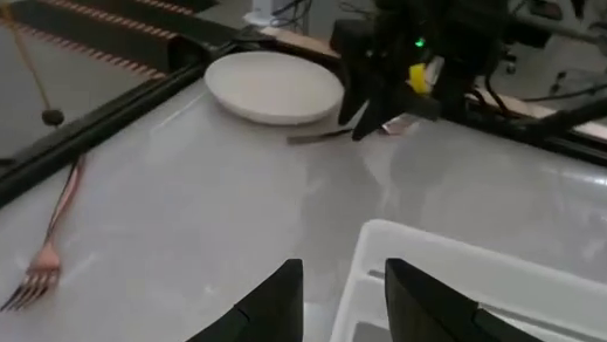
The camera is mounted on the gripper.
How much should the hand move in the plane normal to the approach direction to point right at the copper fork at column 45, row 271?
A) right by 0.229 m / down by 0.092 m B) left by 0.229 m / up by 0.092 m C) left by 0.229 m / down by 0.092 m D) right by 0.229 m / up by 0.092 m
C
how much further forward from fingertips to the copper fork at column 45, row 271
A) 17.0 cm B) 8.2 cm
A
